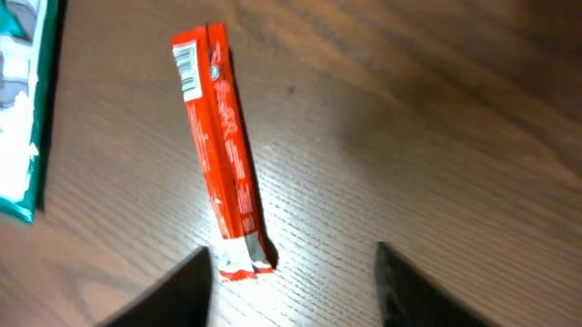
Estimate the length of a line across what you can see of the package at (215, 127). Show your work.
True size ≈ 15.5 cm
Opposite edges: (196, 28), (246, 278)
Size in the image = √((246 - 196)² + (278 - 28)²) = 255 px
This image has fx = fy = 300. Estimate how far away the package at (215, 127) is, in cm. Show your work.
Distance = focal length · true size / size in the image = 300 · 15.5 / 255 = 18.2 cm
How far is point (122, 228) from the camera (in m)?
0.208
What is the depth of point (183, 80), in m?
0.170
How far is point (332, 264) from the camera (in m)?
0.177
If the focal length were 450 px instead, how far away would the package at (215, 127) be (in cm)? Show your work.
Distance = focal length · true size / size in the image = 450 · 15.5 / 255 = 27.4 cm
